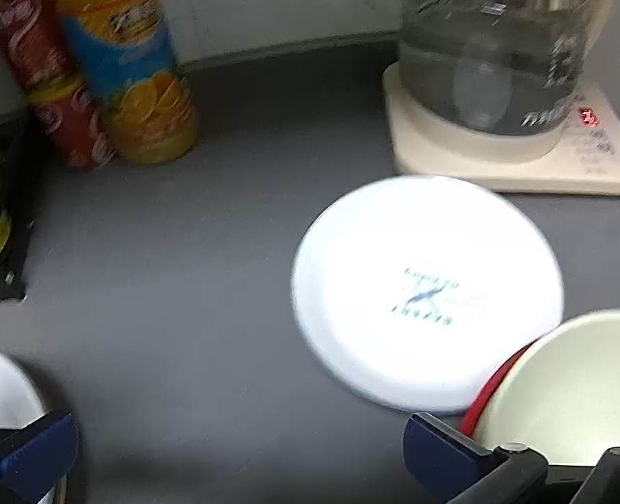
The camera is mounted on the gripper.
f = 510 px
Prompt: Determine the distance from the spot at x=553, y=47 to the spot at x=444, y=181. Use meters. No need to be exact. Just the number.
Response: 0.13

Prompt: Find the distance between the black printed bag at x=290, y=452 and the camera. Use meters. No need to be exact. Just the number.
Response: No black printed bag in this image

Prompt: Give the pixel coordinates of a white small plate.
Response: x=426, y=293

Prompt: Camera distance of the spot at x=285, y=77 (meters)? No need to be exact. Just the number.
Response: 0.48

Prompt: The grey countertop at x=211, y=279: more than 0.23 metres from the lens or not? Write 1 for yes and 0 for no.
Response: 1

